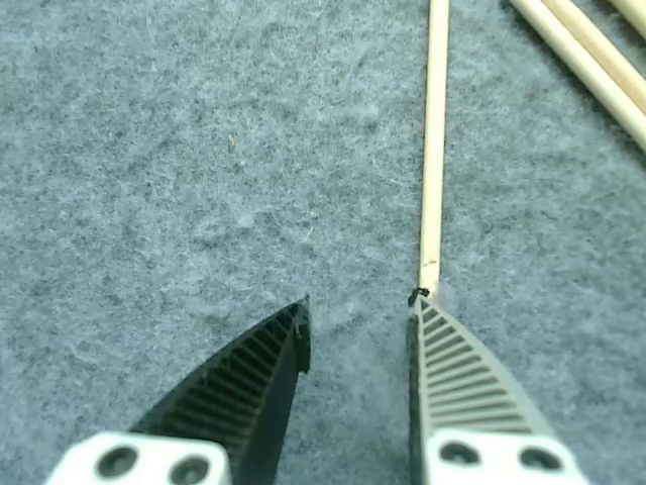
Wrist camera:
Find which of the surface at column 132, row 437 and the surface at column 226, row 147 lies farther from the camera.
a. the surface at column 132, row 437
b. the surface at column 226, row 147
b. the surface at column 226, row 147
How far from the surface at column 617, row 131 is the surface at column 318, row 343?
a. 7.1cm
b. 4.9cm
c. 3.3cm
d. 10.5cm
d. 10.5cm
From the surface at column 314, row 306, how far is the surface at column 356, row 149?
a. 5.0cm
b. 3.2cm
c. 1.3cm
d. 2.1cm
a. 5.0cm
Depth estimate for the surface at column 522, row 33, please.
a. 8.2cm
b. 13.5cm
b. 13.5cm
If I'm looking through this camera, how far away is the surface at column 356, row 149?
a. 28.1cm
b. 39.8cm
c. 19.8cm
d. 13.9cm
d. 13.9cm
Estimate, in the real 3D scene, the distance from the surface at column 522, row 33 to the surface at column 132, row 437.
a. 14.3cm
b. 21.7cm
a. 14.3cm
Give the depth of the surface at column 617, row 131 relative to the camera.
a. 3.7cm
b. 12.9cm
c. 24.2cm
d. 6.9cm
b. 12.9cm
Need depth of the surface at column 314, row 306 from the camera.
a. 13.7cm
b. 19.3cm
a. 13.7cm
